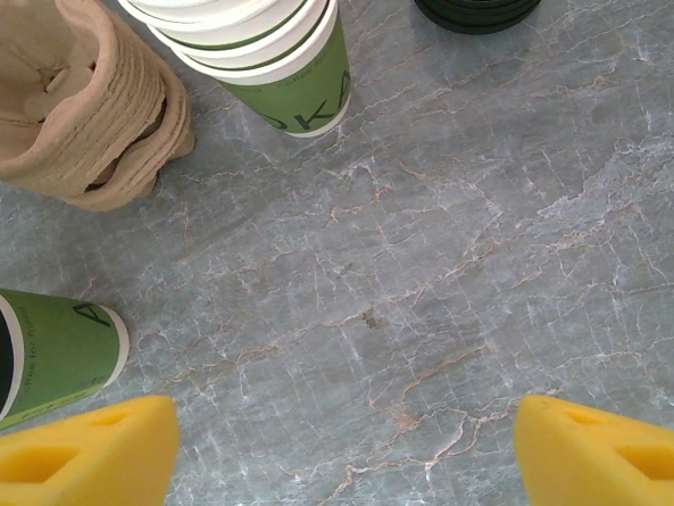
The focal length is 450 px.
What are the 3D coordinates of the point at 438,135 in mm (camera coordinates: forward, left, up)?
(288, -66, 76)

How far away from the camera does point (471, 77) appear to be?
0.288 meters

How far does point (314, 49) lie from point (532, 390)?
0.724 ft

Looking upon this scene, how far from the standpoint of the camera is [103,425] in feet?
0.252

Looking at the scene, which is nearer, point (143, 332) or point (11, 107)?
point (11, 107)

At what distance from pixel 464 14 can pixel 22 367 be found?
0.306 m

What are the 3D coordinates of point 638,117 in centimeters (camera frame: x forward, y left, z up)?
(26.4, -18.3, 8.2)

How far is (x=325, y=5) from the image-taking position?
0.626 feet

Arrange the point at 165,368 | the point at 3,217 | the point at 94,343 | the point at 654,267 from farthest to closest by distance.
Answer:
the point at 3,217 → the point at 165,368 → the point at 94,343 → the point at 654,267

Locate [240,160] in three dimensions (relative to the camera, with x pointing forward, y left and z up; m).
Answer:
(0.314, 0.068, 0.065)

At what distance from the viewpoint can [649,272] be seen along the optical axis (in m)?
0.252

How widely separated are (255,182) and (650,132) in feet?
0.825

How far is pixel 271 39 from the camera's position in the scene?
0.180 metres

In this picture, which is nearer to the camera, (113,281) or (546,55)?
(546,55)

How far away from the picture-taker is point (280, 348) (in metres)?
0.291

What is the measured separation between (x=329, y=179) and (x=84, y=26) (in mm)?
157

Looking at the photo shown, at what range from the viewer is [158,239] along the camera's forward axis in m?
0.320

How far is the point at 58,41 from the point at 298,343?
23.1 cm

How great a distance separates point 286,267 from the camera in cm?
29.7

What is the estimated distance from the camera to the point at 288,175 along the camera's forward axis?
0.305 meters

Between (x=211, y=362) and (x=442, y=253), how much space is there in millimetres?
169

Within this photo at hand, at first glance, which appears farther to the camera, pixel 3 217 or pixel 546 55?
pixel 3 217

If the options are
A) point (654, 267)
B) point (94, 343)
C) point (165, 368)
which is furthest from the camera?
point (165, 368)
